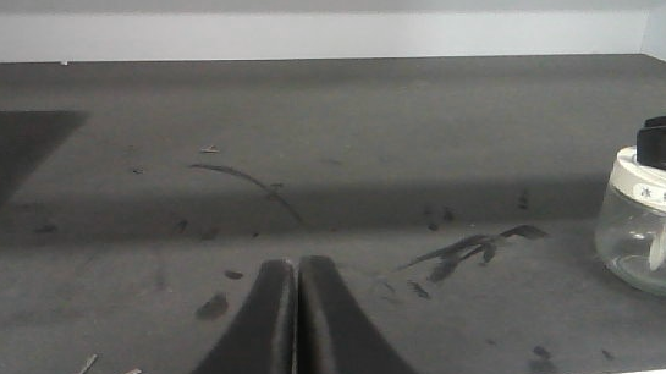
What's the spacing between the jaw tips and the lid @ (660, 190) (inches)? 13.6 in
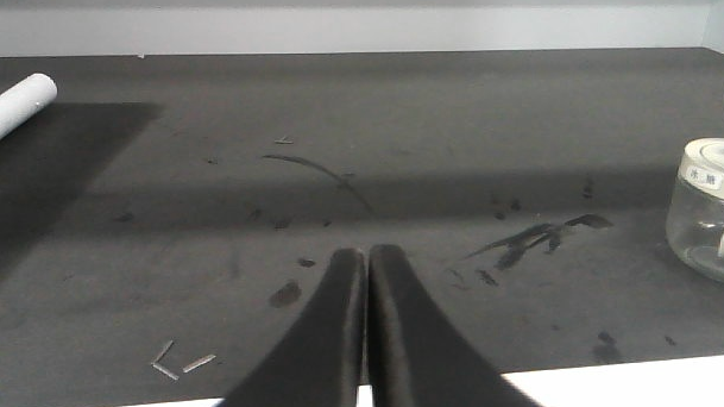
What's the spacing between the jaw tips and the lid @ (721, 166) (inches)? 14.0 in
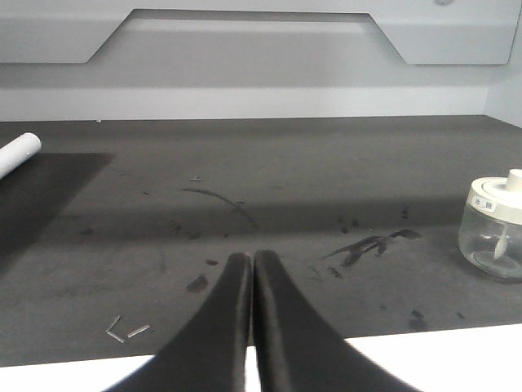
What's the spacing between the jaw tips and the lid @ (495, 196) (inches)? 14.0 in
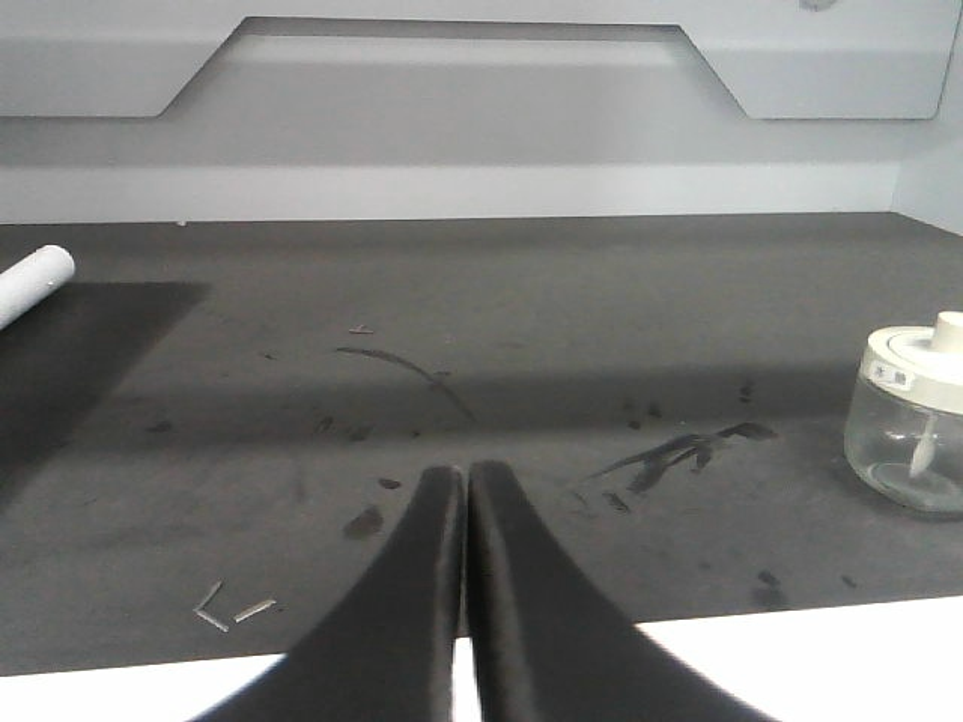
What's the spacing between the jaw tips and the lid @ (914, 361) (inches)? 14.0 in
